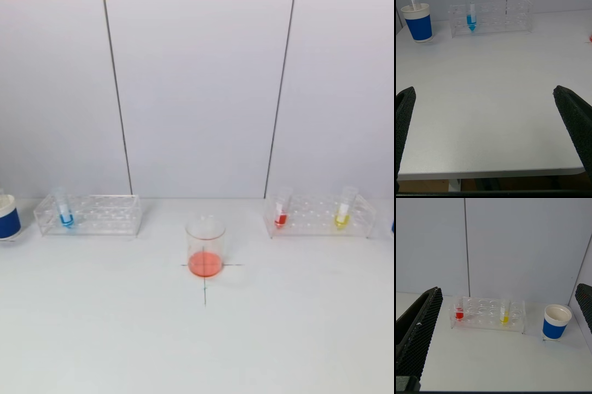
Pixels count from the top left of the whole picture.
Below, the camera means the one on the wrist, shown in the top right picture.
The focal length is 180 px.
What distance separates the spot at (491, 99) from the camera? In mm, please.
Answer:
312 mm
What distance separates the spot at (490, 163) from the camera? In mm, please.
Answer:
223 mm
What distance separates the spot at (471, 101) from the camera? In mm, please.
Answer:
308 mm
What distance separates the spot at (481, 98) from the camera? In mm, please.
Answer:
314 mm
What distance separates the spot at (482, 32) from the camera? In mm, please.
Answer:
530 mm
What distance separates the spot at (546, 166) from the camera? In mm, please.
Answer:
221 mm
